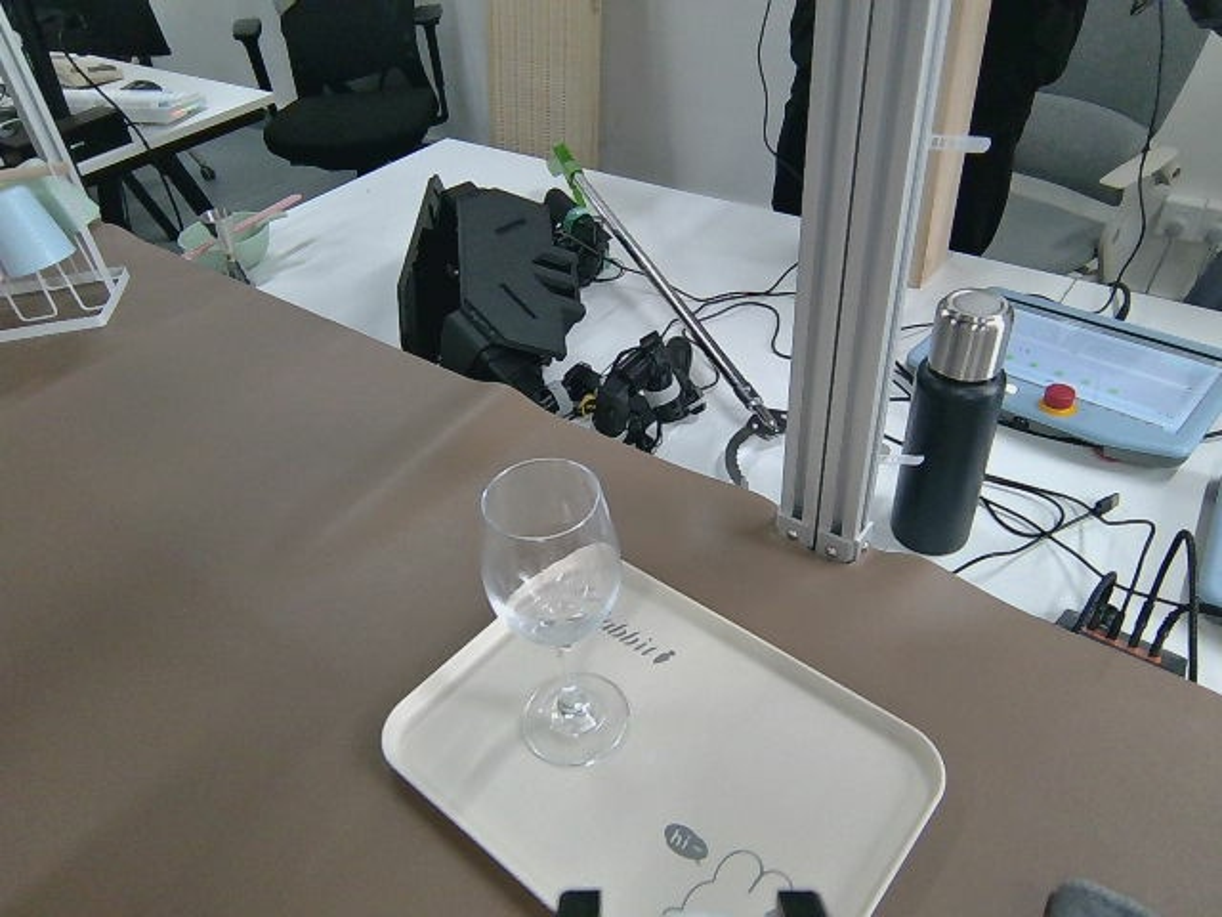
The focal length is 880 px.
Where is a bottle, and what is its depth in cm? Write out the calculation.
Location: (961, 377)
Edges: (910, 412), (994, 429)
Apparent size = sqrt((994 - 910)**2 + (429 - 412)**2) = 86 px
Real size ~ 6.7 cm
Distance from the camera = focal length * real size / apparent size = 880 * 6.7 / 86 = 68.6 cm
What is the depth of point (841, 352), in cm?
56.3
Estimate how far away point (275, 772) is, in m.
0.567
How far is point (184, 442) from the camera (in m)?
0.854
